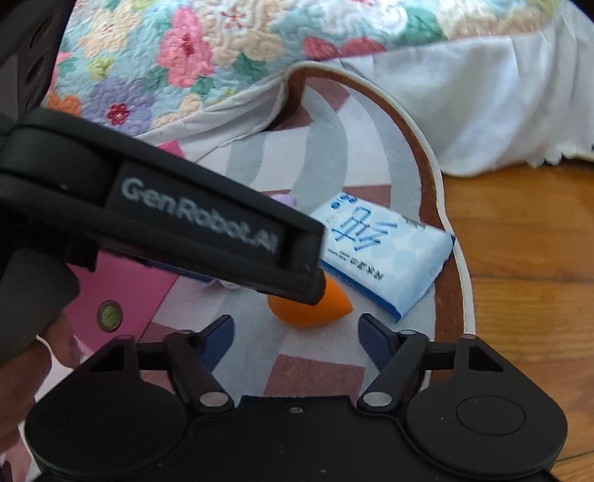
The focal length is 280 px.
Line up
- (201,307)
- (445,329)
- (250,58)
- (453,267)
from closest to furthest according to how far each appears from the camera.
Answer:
(445,329), (453,267), (201,307), (250,58)

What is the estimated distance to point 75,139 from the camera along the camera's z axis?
3.5cm

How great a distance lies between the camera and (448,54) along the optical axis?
0.188 m

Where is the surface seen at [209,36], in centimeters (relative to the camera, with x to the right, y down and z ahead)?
(-12.2, -31.4, 28.5)

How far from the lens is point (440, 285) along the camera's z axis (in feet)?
0.564

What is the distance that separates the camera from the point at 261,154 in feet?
1.292

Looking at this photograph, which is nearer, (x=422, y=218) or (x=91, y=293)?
(x=91, y=293)

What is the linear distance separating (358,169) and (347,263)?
6.66 inches

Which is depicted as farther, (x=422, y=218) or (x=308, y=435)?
(x=422, y=218)

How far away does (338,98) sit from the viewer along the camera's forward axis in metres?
0.316

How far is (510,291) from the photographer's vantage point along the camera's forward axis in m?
0.153

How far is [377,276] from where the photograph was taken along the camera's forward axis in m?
0.173

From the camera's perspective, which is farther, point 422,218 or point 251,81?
point 251,81

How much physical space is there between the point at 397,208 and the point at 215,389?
231mm

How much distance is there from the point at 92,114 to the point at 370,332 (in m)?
0.575

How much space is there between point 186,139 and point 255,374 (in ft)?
1.375

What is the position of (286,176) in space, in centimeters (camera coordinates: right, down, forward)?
(-1.2, -10.5, 35.1)

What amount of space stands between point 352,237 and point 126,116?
472 millimetres

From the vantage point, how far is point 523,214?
20.1 centimetres

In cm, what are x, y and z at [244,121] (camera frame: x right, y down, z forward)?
(-8.6, -22.5, 41.4)

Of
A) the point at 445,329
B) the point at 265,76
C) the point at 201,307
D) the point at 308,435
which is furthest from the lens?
the point at 265,76

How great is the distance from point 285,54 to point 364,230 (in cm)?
26.4

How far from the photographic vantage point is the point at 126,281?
19.4 centimetres
